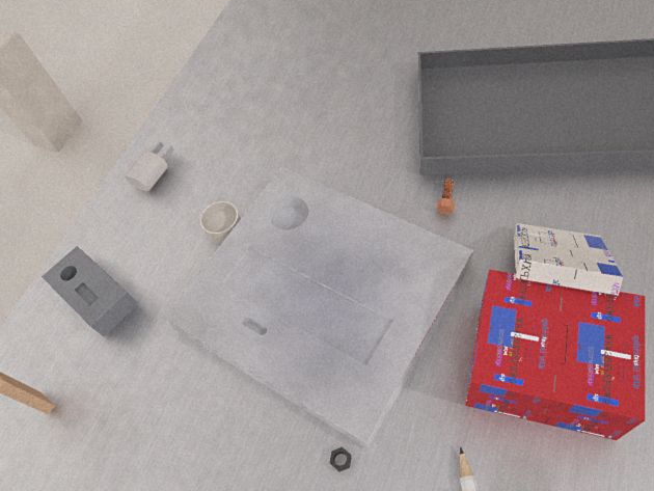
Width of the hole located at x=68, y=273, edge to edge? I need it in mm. 13
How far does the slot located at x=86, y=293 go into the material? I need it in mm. 4
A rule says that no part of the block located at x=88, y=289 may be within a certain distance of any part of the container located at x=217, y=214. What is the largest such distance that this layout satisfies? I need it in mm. 77
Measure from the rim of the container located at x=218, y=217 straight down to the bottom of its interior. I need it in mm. 12
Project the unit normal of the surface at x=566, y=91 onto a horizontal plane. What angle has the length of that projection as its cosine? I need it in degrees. 90
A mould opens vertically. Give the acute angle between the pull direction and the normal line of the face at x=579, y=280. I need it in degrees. 48
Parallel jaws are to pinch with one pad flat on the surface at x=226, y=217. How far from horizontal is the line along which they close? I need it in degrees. 90
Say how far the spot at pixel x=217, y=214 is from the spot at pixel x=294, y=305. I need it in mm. 121
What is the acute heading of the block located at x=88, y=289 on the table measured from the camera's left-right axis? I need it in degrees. 41
